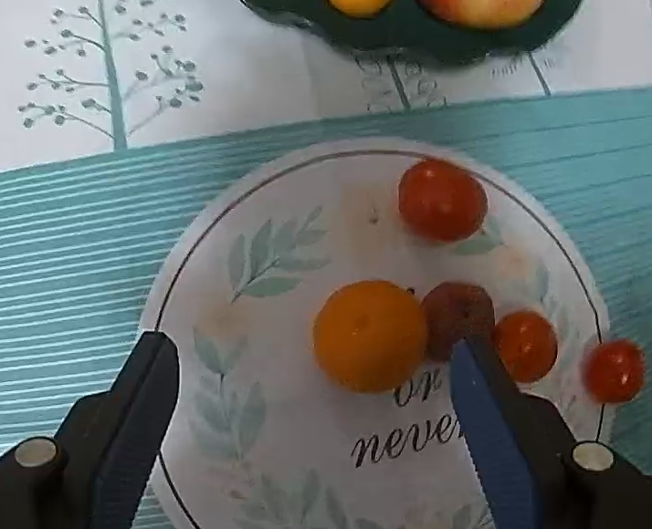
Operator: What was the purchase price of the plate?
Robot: The purchase price of the plate cannot be determined from the photo.
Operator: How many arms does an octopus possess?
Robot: Eight arms.
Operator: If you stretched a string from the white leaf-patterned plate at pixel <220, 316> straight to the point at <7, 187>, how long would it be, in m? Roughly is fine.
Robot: 0.11 metres.
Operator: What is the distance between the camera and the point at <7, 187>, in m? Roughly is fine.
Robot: 0.21 metres.
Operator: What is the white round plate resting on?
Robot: The plate is resting on a teal striped surface that resembles a cloth or mat.
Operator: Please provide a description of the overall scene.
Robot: A round white plate decorated with leaves and lettering holds an orange fruit, a brownish-red fruit and small red tomato-like items, one of which lies at the plate's right edge. Beneath it is a teal striped covering, beside a white surface printed with tree designs, and part of a dark green dish holding fruit is visible at the top. Two dark gripper fingers extend into view from the bottom corners.
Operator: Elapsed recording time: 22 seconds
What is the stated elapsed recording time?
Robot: The stated elapsed recording time is 22 seconds.
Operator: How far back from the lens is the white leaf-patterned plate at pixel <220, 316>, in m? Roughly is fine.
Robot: 0.21 metres.
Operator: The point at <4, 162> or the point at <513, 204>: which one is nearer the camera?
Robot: The point at <4, 162>.
